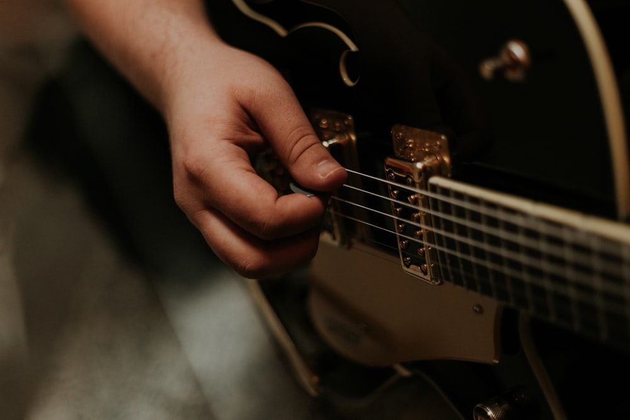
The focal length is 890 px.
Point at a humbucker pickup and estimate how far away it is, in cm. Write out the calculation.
Pixel: (412, 198)
Edges: (414, 128), (419, 277)
Apparent size = sqrt((419 - 414)^2 + (277 - 128)^2) = 149 px
Real size ≈ 8.7 cm
Distance from the camera = focal length * real size / apparent size = 890 * 8.7 / 149 = 52.0 cm
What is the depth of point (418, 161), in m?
0.512
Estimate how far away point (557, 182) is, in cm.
46.5
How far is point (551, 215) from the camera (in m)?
0.442
